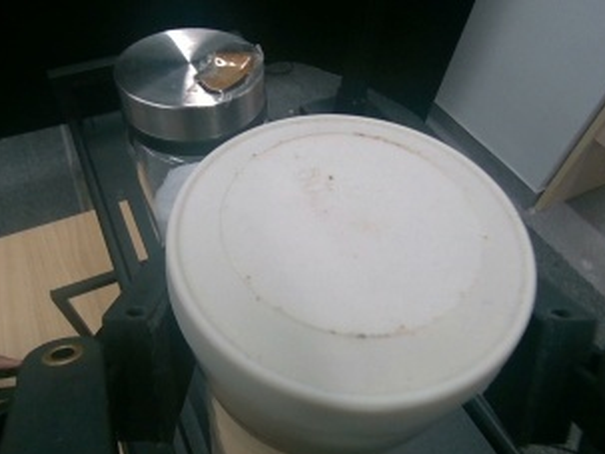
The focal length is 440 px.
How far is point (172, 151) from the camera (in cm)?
17.6
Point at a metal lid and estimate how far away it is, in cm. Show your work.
Position in the image: (176, 111)
Opposite edges: (119, 88), (263, 81)
Apparent size = sqrt((263 - 119)^2 + (88 - 81)^2) = 144 px
Physical size: about 5.6 cm
Distance = focal length * physical size / apparent size = 440 * 5.6 / 144 = 17.1 cm
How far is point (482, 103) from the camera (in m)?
1.55
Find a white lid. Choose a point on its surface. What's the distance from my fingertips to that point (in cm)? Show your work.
Where the fingertips would meet: pixel (321, 265), depth: about 11.2 cm
White lid: pixel (350, 261), depth: about 6.6 cm
Ahead = object depth - fingertip depth = 6.6 - 11.2 = -4.6 cm
Right of the fingertips: about 0.1 cm
Down from the fingertips: about -0.3 cm
Total distance = sqrt(ahead^2 + right^2 + down^2) = sqrt((-4.6)^2 + 0.1^2 + (-0.3)^2) = 4.6 cm
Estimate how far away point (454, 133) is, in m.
1.71
